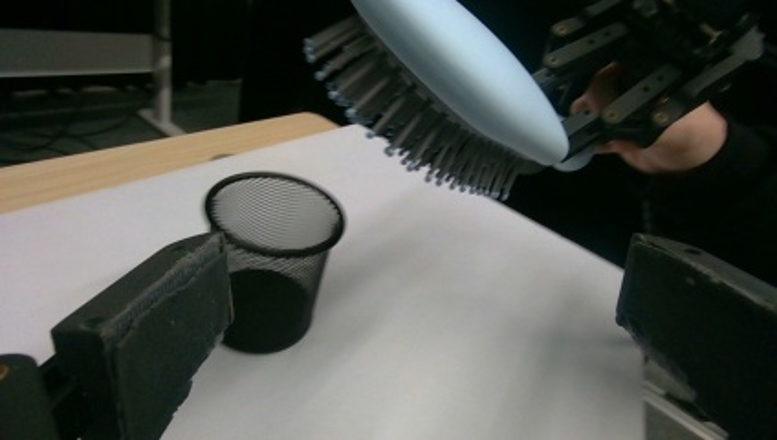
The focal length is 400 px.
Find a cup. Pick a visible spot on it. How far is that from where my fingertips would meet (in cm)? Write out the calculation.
Where the fingertips would meet: at (422, 246), depth ≈ 11.4 cm
Cup: at (279, 219), depth ≈ 30.2 cm
Forward = object depth - fingertip depth = 30.2 - 11.4 = 18.8 cm
Right of the fingertips ≈ -9.2 cm
Down from the fingertips ≈ -0.8 cm
Total distance = √(forward² + right² + down²) = √(18.8² + (-9.2)² + (-0.8)²) = 20.9 cm
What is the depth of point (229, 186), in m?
0.267
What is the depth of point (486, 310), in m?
0.395
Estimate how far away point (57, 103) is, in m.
1.627
